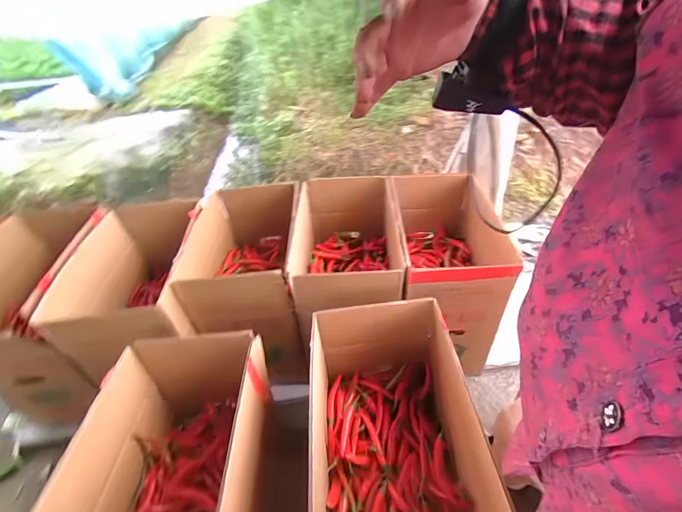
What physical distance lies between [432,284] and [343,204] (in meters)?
0.553

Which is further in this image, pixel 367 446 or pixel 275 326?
pixel 275 326

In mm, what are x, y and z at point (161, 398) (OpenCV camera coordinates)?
(-458, 365, 906)

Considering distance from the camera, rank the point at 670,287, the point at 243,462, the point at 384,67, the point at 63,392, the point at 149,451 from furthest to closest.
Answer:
1. the point at 63,392
2. the point at 149,451
3. the point at 243,462
4. the point at 384,67
5. the point at 670,287

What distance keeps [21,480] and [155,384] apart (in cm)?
67.6

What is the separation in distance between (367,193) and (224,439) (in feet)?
3.009

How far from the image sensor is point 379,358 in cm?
101.6

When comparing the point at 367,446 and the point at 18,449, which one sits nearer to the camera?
the point at 367,446

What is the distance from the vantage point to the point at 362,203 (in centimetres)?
137.7

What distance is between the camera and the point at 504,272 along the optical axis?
3.016 feet

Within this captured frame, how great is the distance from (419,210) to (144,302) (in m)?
1.077

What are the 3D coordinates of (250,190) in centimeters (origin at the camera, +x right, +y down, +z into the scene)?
(-32.9, -23.7, 129.1)

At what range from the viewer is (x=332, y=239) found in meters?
1.469

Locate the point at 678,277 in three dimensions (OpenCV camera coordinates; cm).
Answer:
(14.6, 0.9, 15.4)

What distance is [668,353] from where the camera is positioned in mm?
153

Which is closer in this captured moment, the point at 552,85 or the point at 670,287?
the point at 670,287

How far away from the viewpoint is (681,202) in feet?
0.537

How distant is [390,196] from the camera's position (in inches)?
52.59

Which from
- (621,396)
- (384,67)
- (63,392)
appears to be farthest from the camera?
(63,392)

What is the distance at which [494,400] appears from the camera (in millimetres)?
1237

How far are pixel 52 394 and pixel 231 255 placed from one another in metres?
0.678

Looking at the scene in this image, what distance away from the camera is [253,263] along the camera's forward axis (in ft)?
4.280

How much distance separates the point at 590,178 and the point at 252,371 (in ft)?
2.470
